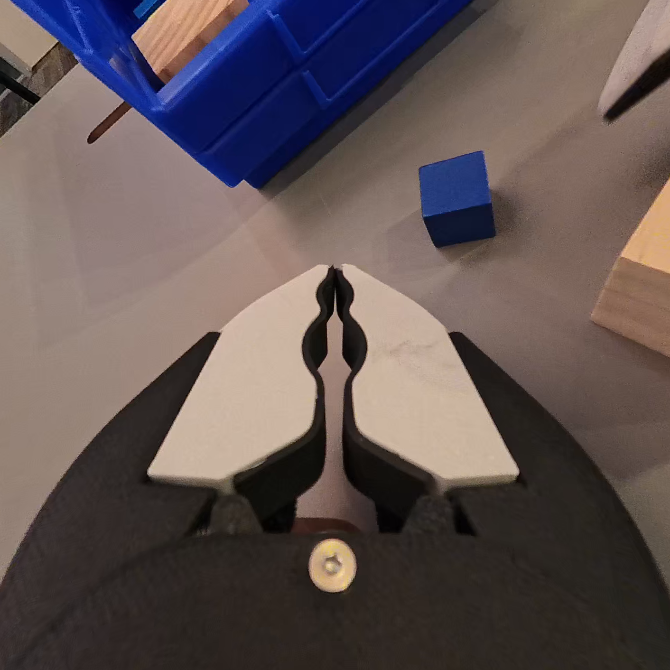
What's the range from the camera to point (27, 128)?
roughly 412 mm

Where along the depth axis is point (211, 137), counting from the camera?
roughly 167 mm

how much further is point (140, 350) than point (201, 88) from the cam
roughly 76 mm

At what distance from the camera does point (32, 423) appear?
roughly 247 mm

how far apart point (293, 118) and point (403, 127)
roughly 58 mm

How far does point (293, 118) lie from the point of view of this shot?
roughly 179 mm

How far does point (403, 127) lie from the point of view of this shot?
roughly 192 mm

